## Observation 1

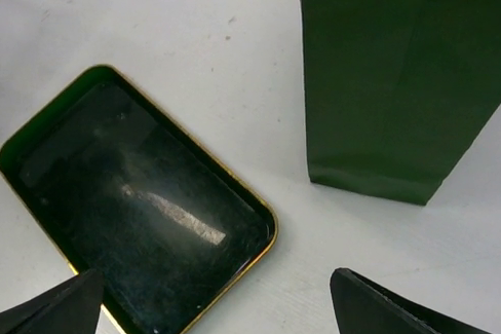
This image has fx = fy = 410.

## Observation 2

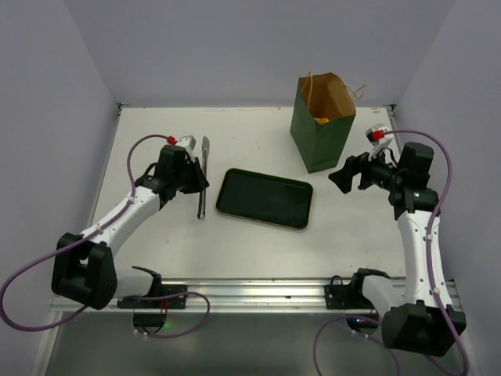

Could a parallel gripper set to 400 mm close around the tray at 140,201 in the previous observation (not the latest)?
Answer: Yes
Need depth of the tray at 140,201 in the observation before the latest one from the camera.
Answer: 438 mm
